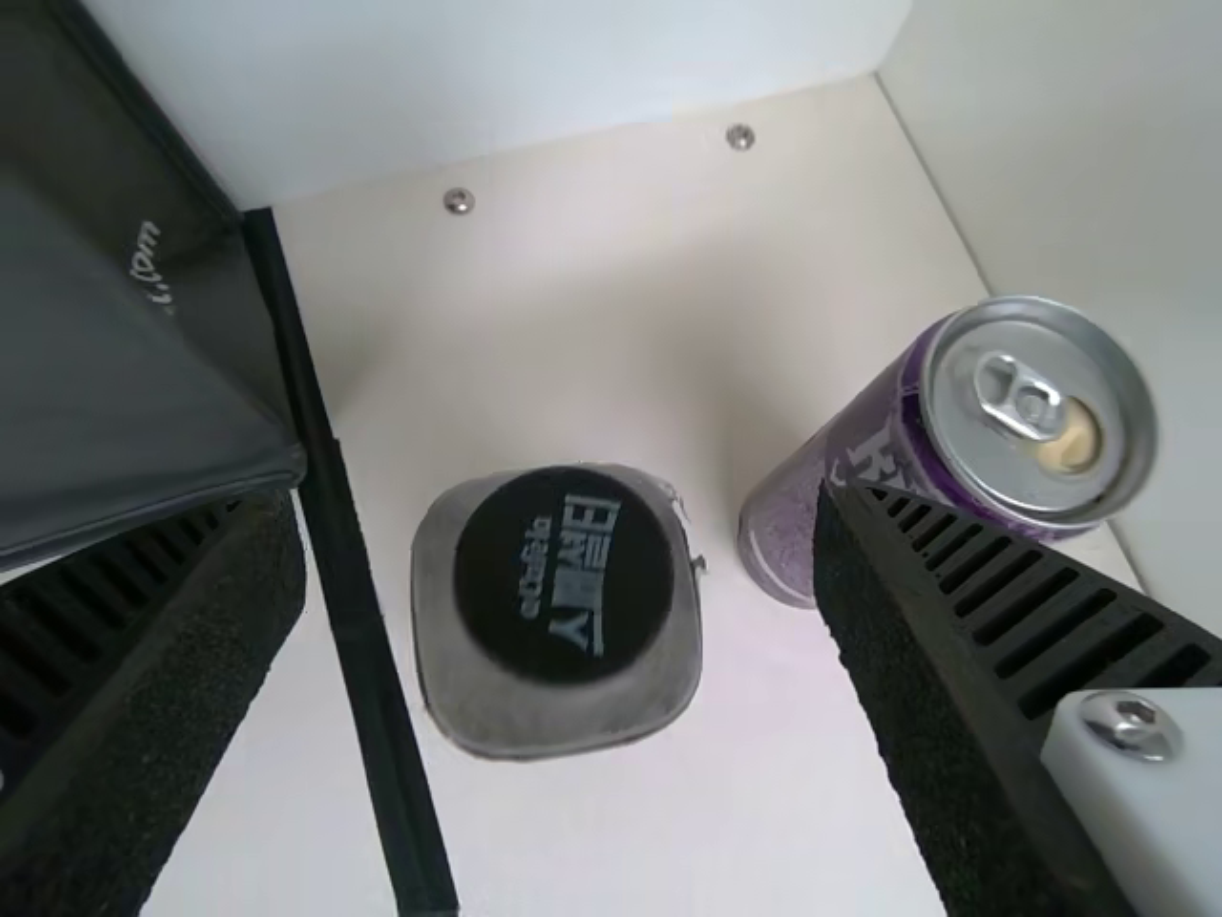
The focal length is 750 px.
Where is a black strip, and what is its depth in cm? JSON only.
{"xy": [409, 830], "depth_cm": 26.2}
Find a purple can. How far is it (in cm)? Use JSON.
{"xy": [1012, 415], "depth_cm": 16.2}
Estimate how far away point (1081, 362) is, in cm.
16.7
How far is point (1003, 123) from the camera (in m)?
0.323
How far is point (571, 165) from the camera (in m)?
0.351
